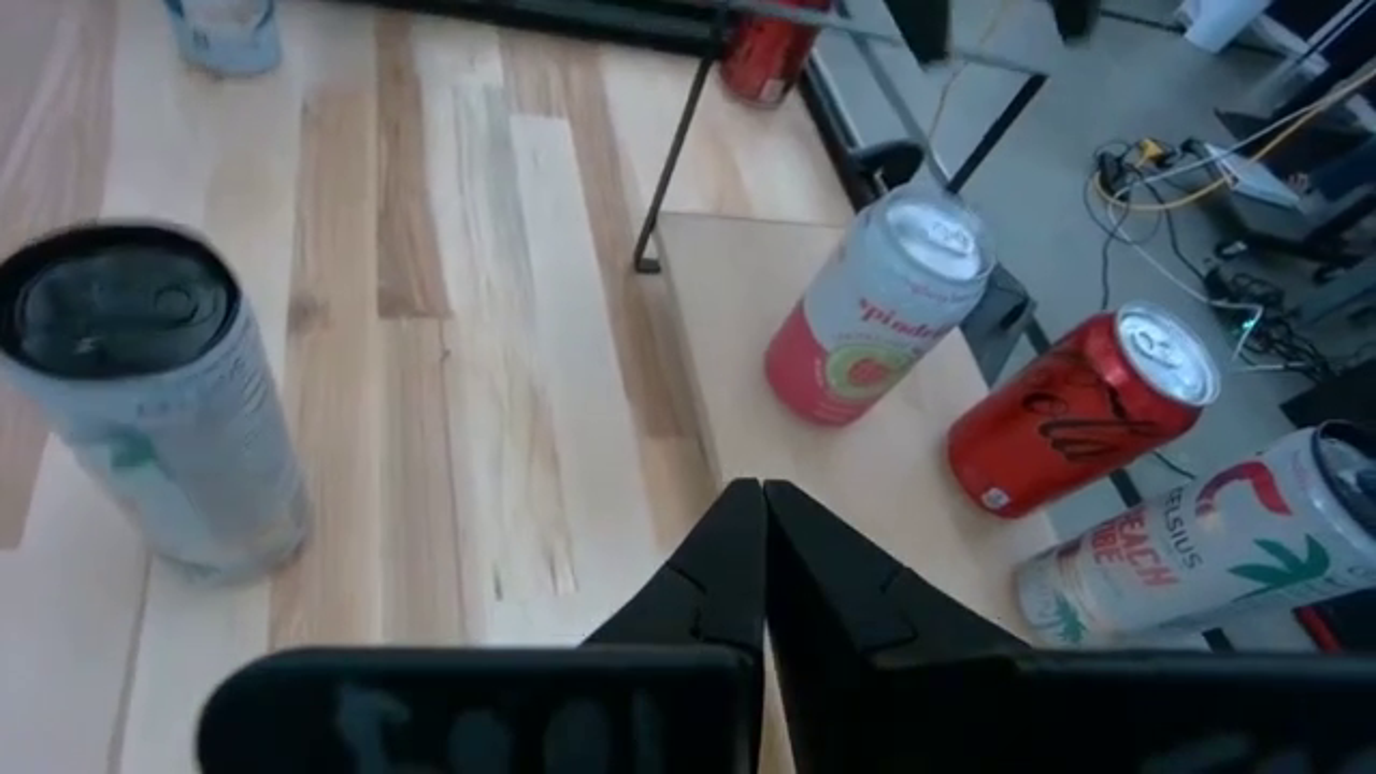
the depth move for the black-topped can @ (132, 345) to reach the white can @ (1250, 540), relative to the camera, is farther
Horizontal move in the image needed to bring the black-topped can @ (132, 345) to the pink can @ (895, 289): right.
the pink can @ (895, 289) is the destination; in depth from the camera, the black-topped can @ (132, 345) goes farther
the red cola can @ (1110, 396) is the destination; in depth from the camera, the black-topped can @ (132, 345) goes farther
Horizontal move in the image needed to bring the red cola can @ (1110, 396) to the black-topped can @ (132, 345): left.
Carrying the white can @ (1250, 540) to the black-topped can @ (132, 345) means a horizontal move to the left in the frame.
